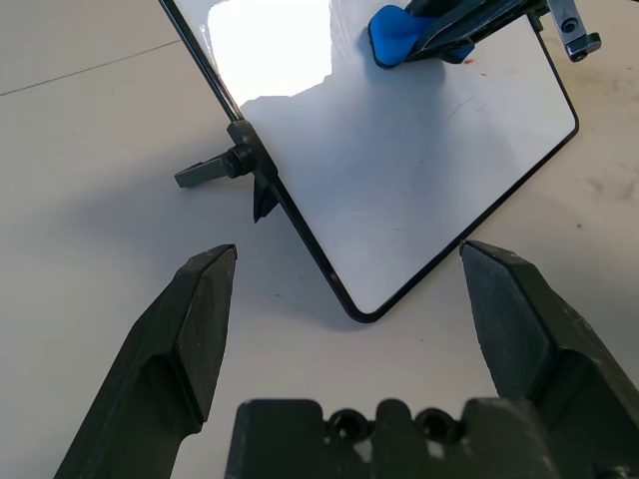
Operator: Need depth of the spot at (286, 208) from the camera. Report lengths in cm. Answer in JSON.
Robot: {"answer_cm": 10.4}
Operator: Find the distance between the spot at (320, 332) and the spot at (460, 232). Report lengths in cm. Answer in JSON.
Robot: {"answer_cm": 6.1}
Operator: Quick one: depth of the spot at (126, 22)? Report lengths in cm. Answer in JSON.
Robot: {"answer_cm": 25.2}
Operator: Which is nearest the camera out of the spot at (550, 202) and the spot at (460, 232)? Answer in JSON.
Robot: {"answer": "spot at (460, 232)"}
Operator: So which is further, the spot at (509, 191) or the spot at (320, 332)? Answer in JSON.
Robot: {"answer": "spot at (509, 191)"}
